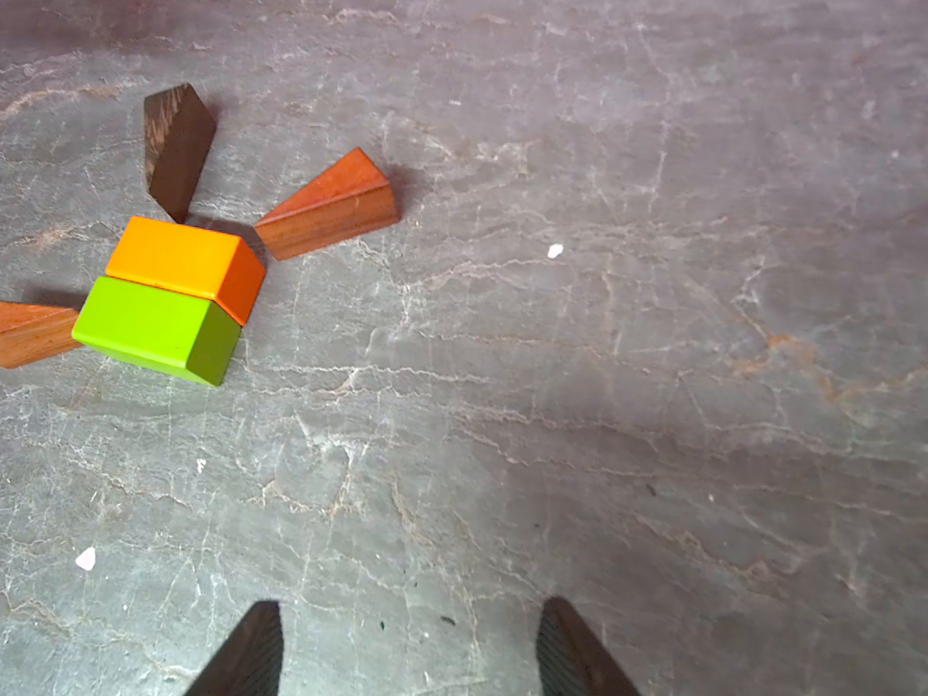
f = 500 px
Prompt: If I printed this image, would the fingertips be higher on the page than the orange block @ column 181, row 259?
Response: no

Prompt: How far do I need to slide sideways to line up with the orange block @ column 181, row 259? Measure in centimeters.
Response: 10.1 cm to the left

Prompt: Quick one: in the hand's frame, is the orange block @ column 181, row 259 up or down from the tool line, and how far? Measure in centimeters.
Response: 2.3 cm up

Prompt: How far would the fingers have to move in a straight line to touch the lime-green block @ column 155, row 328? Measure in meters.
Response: 0.169 m

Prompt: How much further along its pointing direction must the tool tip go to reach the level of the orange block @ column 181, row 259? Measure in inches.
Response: 6.0 in

